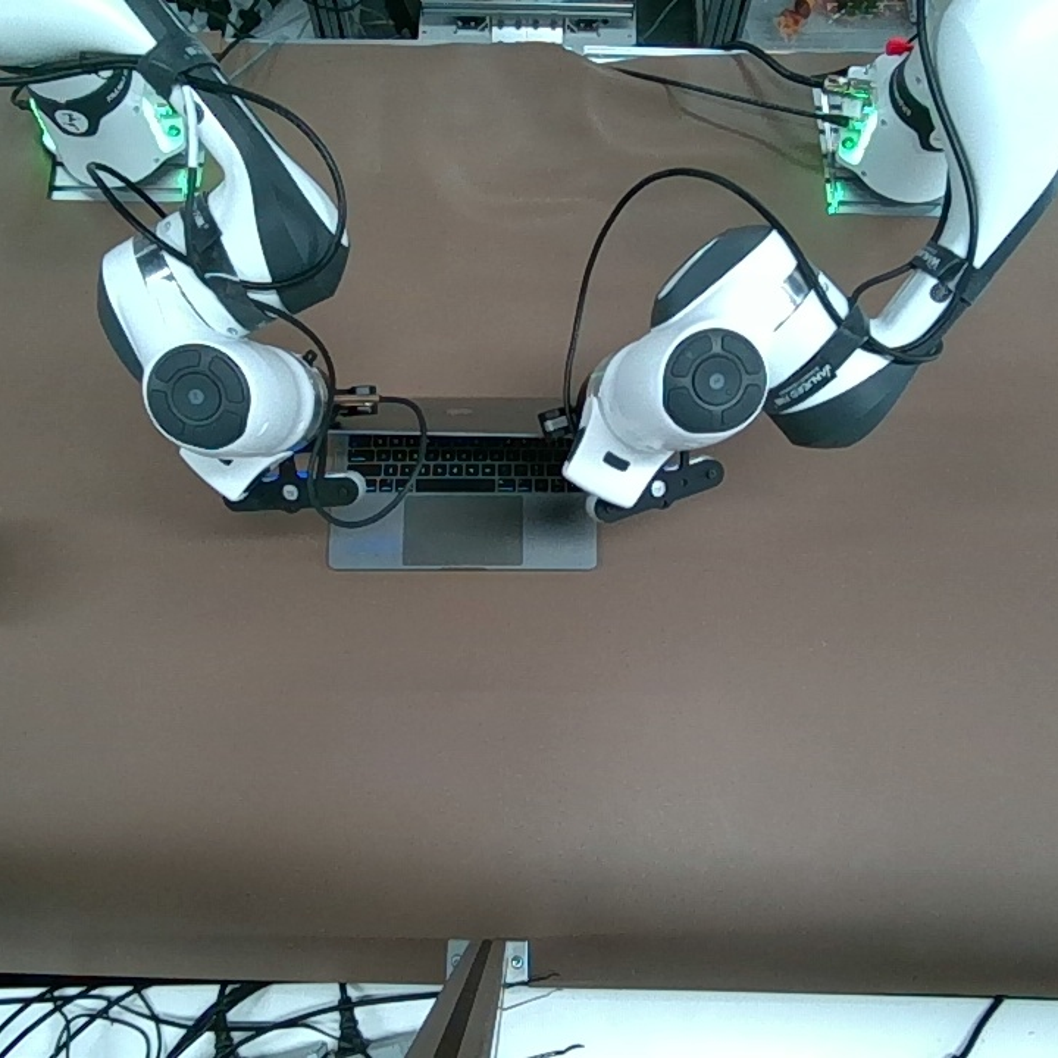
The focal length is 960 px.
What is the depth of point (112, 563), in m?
1.095
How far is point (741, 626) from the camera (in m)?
1.070
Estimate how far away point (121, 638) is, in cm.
106.4
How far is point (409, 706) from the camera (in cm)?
104.2
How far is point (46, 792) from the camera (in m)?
1.010
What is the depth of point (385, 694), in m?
1.045
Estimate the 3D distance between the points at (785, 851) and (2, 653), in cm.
87.3
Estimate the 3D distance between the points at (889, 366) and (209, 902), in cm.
81.6
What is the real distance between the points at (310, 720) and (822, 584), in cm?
59.0
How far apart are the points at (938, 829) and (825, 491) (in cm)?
38.6
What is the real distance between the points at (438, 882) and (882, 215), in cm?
98.8
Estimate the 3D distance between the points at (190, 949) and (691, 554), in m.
0.675
